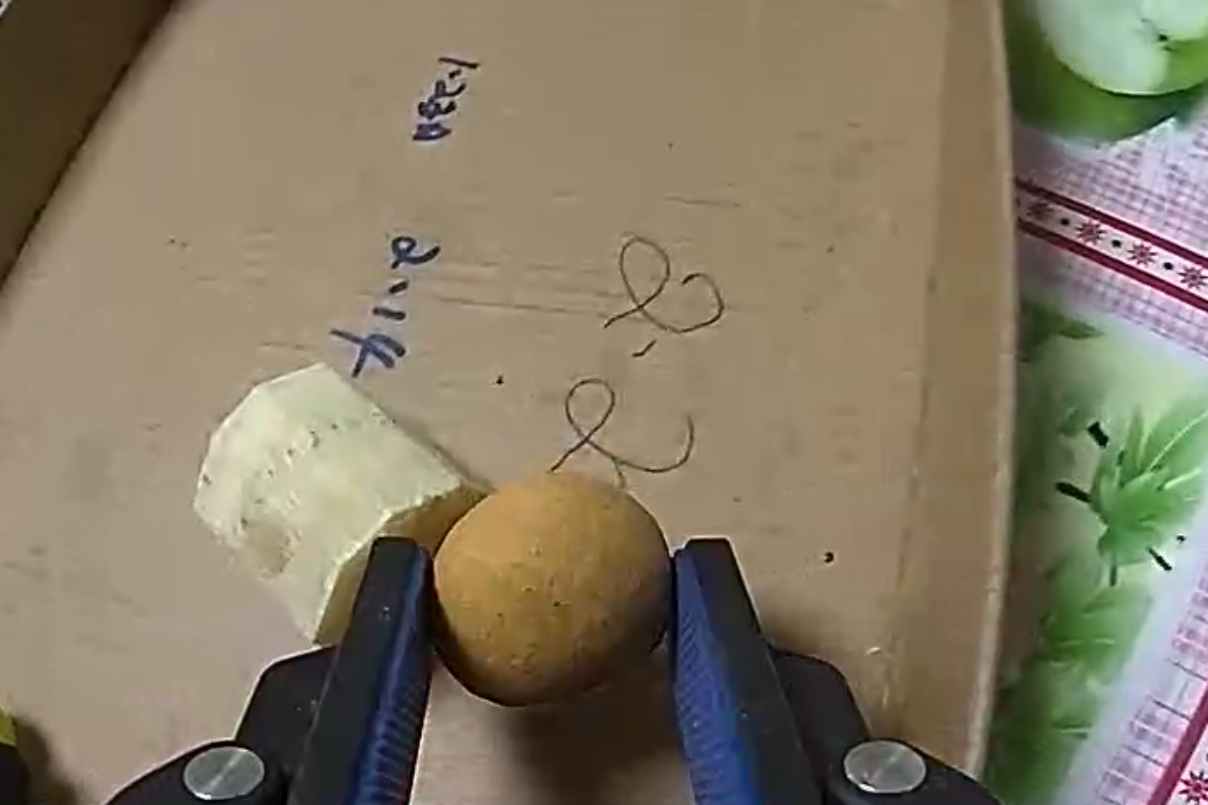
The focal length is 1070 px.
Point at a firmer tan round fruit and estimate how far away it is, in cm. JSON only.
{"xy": [552, 589], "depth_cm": 11.0}
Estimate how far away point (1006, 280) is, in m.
0.114
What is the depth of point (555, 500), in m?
0.117
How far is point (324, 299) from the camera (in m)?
0.187
